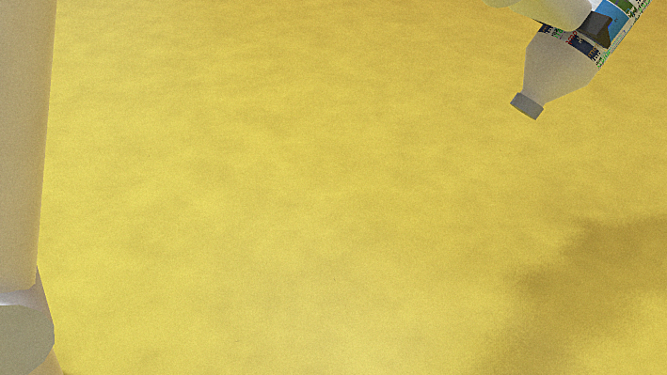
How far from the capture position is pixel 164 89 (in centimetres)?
102.7

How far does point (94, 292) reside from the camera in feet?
2.043

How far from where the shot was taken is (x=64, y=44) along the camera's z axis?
1.197m

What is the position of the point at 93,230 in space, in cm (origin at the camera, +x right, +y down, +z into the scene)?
(-29.8, 5.3, 70.7)

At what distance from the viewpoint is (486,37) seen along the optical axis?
1251 mm

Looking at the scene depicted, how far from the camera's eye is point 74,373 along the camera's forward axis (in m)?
0.539

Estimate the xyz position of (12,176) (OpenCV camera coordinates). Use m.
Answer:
(-0.173, -0.006, 0.304)

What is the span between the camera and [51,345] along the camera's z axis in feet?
1.182

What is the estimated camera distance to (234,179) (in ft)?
2.624

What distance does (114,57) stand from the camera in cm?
114.2

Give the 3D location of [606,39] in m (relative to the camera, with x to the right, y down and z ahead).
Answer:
(0.240, -0.131, 0.509)

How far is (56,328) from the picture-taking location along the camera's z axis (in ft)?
1.909
